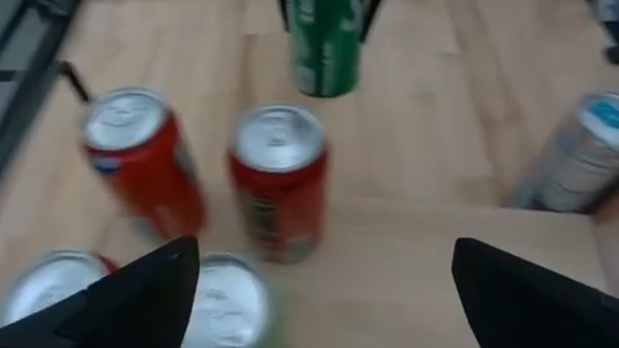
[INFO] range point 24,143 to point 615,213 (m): 0.614
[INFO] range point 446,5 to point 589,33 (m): 0.185
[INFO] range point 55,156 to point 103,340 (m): 0.469
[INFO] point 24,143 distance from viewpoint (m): 0.467
